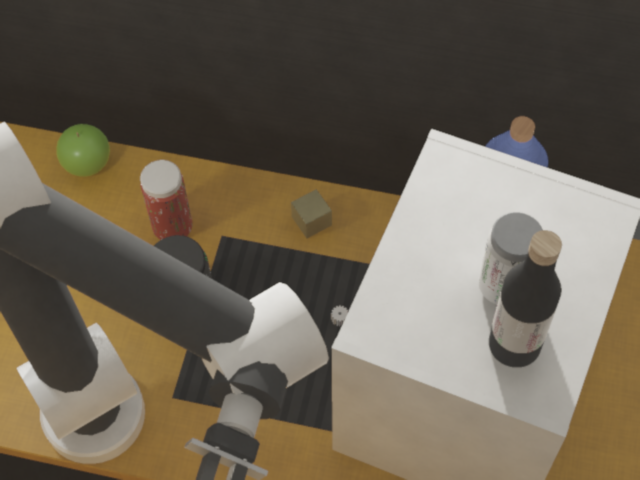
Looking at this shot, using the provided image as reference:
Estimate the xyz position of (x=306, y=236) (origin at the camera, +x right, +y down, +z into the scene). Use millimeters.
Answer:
(-21, -5, 1789)

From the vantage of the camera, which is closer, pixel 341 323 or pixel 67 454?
pixel 67 454

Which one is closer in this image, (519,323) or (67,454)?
(519,323)

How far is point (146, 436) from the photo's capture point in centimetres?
164.3

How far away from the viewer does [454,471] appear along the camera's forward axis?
1.505 m

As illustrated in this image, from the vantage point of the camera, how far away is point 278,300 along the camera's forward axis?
133.4cm

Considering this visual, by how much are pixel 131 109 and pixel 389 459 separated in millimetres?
1024

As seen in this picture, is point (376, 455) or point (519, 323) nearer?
point (519, 323)

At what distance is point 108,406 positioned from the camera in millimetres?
1528

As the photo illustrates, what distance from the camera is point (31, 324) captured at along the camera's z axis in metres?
1.371

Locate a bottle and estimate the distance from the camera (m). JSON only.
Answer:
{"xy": [527, 303], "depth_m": 1.189}

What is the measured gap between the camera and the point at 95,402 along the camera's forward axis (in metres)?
1.509

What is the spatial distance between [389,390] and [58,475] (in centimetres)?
122.4

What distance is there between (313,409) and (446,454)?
0.840 ft

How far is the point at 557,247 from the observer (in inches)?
44.40

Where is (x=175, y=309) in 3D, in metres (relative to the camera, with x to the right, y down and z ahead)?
(-0.158, 0.076, 1.283)

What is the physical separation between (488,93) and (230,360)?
894 millimetres

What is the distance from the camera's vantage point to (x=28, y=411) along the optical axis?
1663 millimetres
